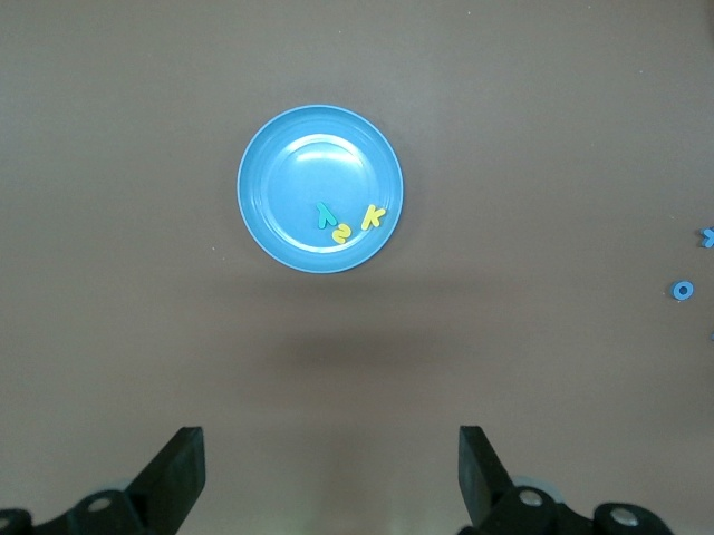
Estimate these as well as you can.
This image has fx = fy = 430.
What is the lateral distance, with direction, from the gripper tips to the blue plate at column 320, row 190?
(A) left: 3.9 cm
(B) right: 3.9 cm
A

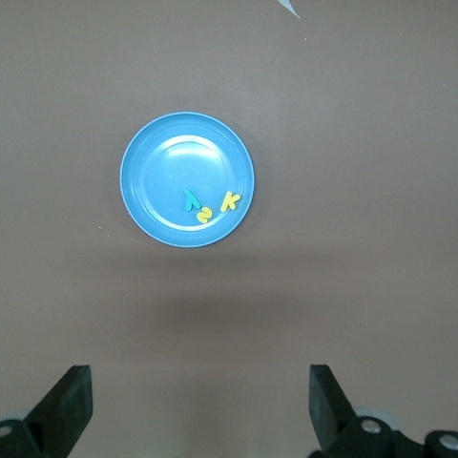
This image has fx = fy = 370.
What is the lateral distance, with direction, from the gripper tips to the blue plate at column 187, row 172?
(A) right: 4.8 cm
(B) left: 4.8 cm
B

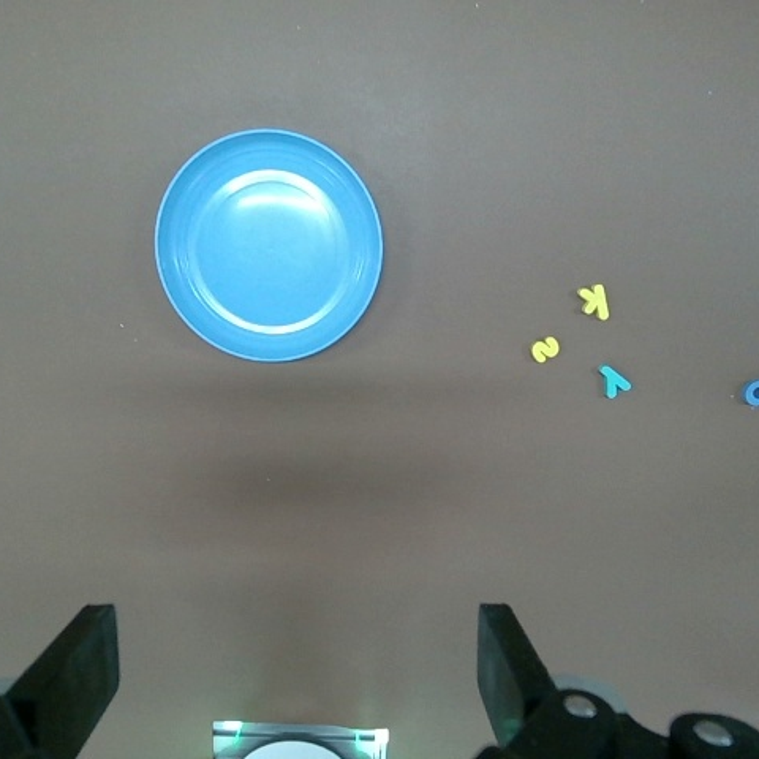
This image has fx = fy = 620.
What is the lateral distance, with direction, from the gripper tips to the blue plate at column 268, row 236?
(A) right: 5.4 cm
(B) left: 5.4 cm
B

